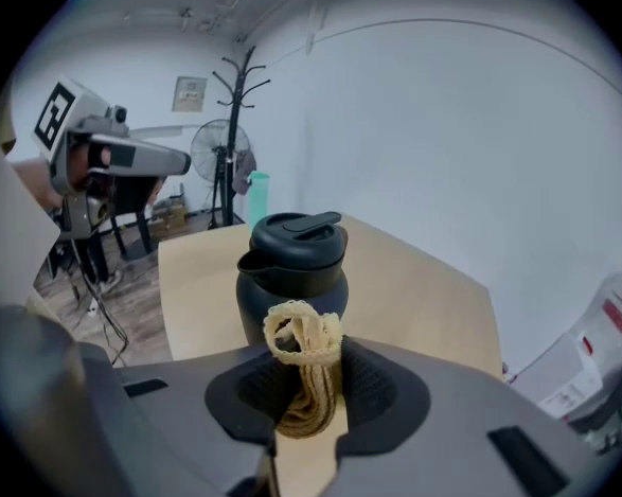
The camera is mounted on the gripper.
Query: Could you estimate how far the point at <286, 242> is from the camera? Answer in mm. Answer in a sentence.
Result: From the lens, the point at <286, 242> is about 126 millimeters away.
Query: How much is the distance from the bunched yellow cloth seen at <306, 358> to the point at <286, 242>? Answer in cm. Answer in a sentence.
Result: The distance from the bunched yellow cloth seen at <306, 358> to the point at <286, 242> is 8 centimeters.
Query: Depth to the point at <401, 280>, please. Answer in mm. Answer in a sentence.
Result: From the lens, the point at <401, 280> is about 502 millimeters away.
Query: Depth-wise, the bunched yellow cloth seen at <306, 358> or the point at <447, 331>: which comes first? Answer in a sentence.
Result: The bunched yellow cloth seen at <306, 358> and the point at <447, 331> differ in depth, and the closer of them is the bunched yellow cloth seen at <306, 358>.
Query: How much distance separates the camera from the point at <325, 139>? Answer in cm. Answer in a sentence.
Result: In camera coordinates, the point at <325, 139> has a depth of 109 centimeters.
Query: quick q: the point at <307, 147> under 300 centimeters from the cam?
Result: yes
